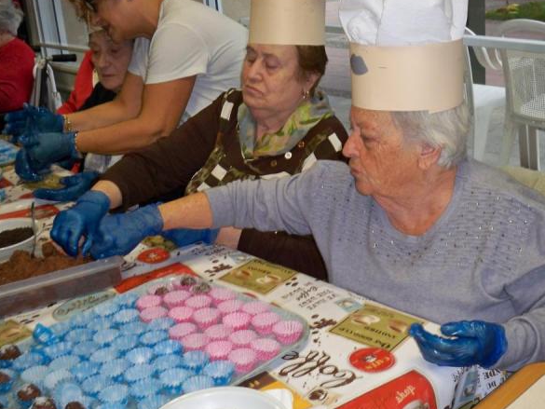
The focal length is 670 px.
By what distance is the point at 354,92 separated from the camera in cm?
126

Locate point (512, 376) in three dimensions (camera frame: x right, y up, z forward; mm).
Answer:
(337, -242, 926)

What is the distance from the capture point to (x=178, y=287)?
1.23 meters

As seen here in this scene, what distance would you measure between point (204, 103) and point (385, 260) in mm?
1219

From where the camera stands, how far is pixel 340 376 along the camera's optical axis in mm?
975

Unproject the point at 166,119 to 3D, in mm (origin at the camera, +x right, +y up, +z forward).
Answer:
(-346, 276, 2183)

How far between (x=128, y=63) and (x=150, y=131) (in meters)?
0.49

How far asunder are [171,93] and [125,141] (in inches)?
8.8

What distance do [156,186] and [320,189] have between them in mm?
628

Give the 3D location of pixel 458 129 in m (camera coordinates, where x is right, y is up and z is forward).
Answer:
(0.34, 0.14, 1.21)

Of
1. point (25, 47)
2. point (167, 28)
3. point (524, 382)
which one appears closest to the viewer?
point (524, 382)

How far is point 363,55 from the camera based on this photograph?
122 centimetres

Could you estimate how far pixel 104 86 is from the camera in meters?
2.68

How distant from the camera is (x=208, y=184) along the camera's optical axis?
5.94 feet

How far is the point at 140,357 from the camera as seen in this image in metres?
1.01

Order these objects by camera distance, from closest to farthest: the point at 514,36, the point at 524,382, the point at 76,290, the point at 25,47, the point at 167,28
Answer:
the point at 524,382 → the point at 76,290 → the point at 167,28 → the point at 514,36 → the point at 25,47

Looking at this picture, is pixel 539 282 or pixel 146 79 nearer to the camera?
pixel 539 282

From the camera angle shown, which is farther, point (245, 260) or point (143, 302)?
point (245, 260)

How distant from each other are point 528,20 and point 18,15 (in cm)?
284

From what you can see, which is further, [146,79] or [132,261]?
[146,79]

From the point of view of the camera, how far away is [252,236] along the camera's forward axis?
1.52 metres

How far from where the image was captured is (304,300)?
3.97 ft

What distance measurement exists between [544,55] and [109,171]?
177 centimetres
